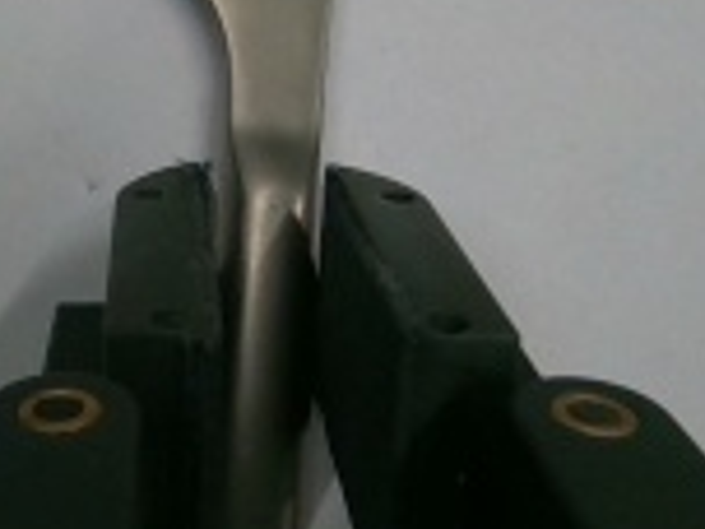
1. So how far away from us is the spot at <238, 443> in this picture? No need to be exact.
4 in.
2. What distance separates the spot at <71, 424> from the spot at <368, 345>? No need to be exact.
1 in.
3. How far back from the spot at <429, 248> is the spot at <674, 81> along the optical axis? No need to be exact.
2 in.
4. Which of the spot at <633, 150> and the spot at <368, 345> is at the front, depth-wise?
The spot at <368, 345>.
